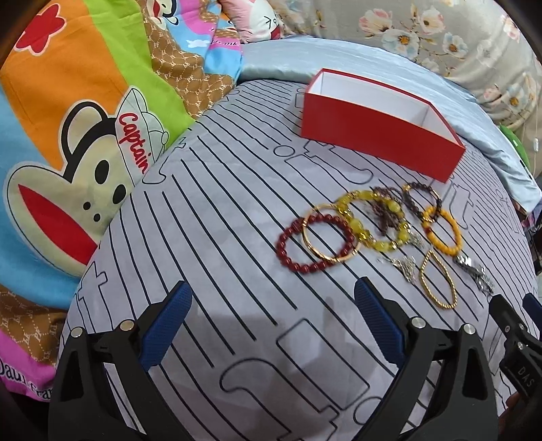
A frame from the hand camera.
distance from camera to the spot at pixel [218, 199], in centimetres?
19.8 centimetres
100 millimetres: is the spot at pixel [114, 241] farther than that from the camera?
Yes
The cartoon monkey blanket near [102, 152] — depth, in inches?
6.3 inches
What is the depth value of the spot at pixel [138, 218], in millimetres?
183 millimetres
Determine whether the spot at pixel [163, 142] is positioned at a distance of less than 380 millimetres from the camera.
Yes
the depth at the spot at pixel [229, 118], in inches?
11.5 inches
